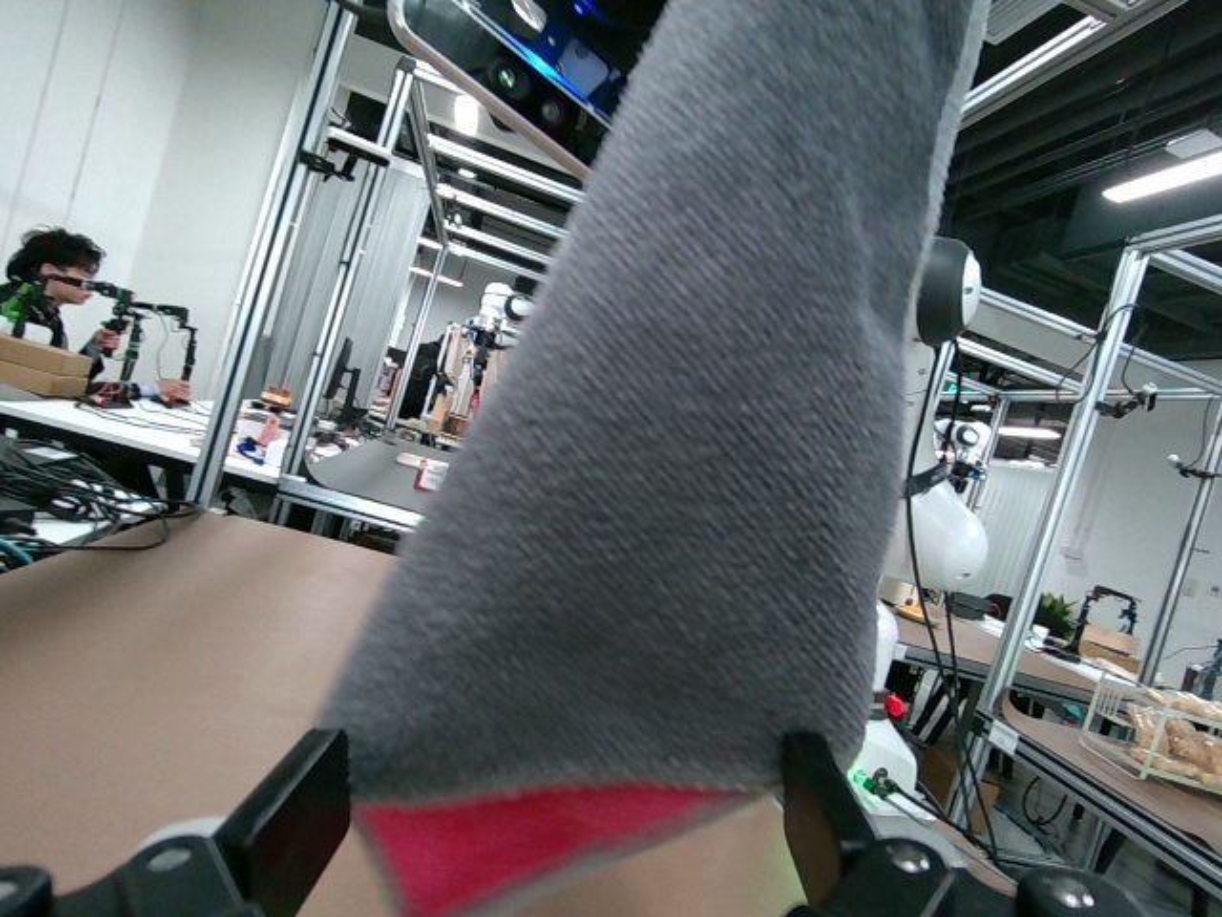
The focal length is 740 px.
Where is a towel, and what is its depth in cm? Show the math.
Location: (631, 600)
Edge pixels: (507, 367), (882, 549)
Apparent span = sqrt((882 - 507)^2 + (549 - 367)^2) = 417 px
Actual span: about 8.0 cm
Distance from the camera = focal length * actual span / apparent span = 740 * 8.0 / 417 = 14.2 cm
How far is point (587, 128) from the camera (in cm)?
30.1
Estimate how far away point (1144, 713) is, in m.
1.735
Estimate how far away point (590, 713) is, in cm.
14.4
